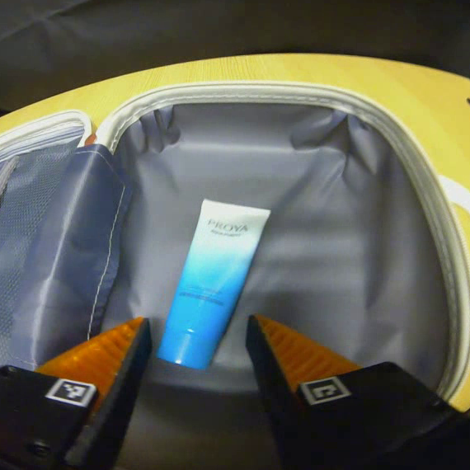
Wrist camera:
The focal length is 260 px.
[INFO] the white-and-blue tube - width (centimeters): 4
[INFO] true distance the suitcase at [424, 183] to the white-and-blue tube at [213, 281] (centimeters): 15
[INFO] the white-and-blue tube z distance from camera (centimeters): 14
